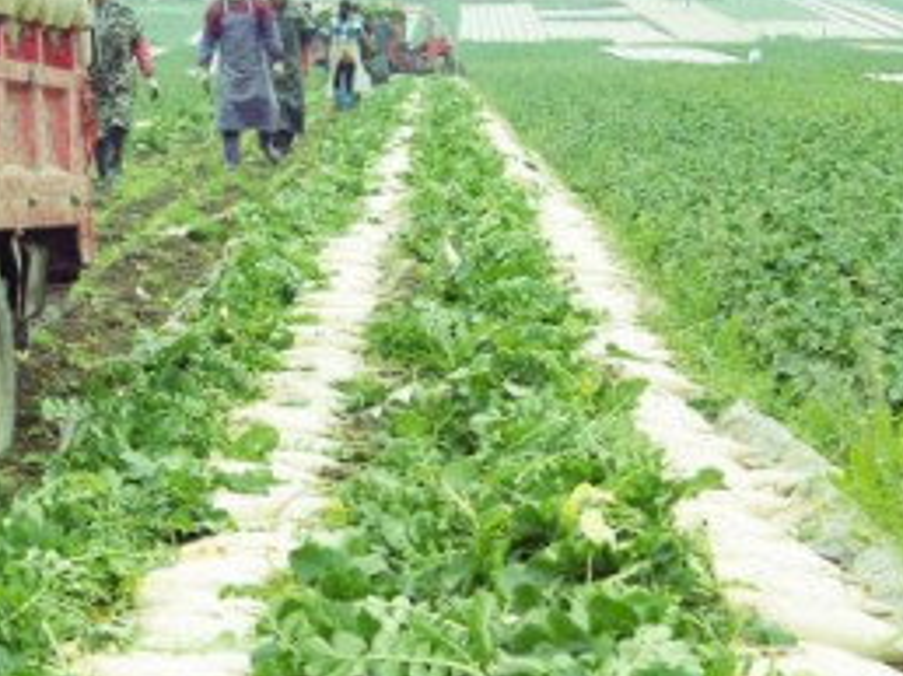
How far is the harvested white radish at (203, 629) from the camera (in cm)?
634.8
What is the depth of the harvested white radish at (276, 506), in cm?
791.0
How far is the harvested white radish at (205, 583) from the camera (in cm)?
680.5
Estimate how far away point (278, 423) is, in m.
9.59
